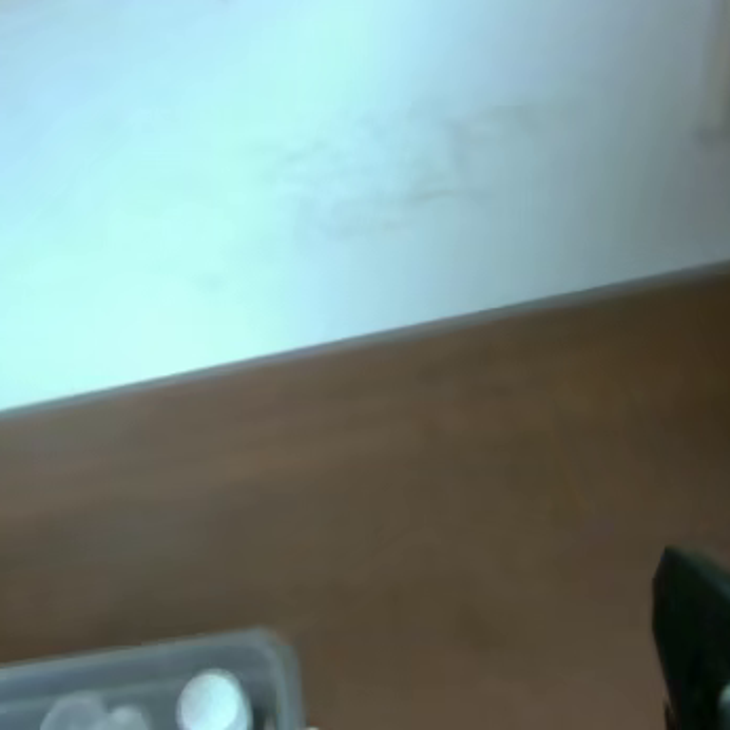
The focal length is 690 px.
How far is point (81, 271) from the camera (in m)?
0.613
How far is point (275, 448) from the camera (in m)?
0.575
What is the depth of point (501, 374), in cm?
58.0
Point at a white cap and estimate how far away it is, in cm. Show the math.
Location: (218, 697)
Endpoints: (180, 699), (245, 699)
Span in the image = 245 - 180 = 65 px
Physical span ~ 2.9 cm
Distance from the camera = focal length * physical span / span in the image = 690 * 2.9 / 65 = 30.8 cm
